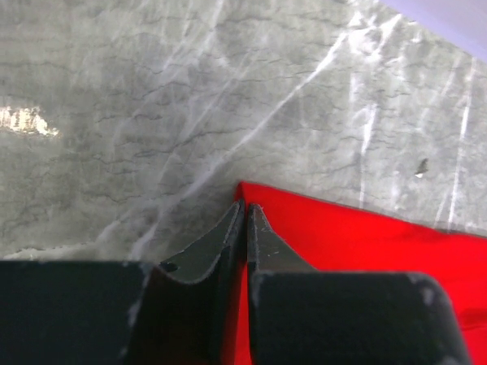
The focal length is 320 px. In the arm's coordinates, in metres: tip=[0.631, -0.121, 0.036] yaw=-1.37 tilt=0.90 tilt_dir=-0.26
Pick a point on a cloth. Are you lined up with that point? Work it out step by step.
Cloth: at (335, 236)
Going straight down, the gripper lands at: (234, 204)
Gap right in the image ≈ 0.066 m
Gap up in the image ≈ -0.026 m
Image right, in the arm's axes = (cos(yaw), sin(yaw)) = (cos(-1.37), sin(-1.37)) = (0.199, -0.980)
Image up, in the arm's axes = (-sin(yaw), cos(yaw)) = (0.980, 0.199)
Move = gap right × image right + gap up × image up = 0.066 × (0.199, -0.980) + (-0.026) × (0.980, 0.199) = (-0.012, -0.070) m
Goal = tip + move = (0.631, -0.121) + (-0.012, -0.070) = (0.619, -0.191) m
Distance to move = √((-0.012)² + (-0.070)²) = 0.071 m
Lined up (within 0.02 m)? 0.071 ≥ 0.02, so no
